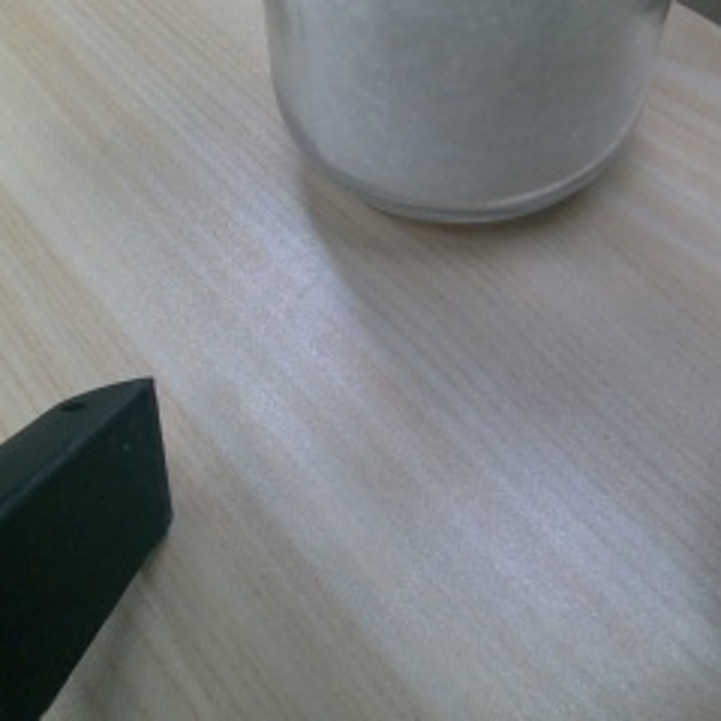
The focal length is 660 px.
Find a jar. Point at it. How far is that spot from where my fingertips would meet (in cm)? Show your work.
Where the fingertips would meet: at (474, 398), depth: about 11.2 cm
Jar: at (461, 100), depth: about 12.8 cm
Ahead = object depth - fingertip depth = 12.8 - 11.2 = 1.6 cm
Right of the fingertips: about -0.1 cm
Down from the fingertips: about -5.8 cm
Total distance = sqrt(ahead^2 + right^2 + down^2) = sqrt(1.6^2 + (-0.1)^2 + (-5.8)^2) = 6.0 cm
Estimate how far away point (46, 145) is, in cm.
16.8
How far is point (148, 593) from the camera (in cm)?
11.7
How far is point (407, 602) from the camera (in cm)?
11.8
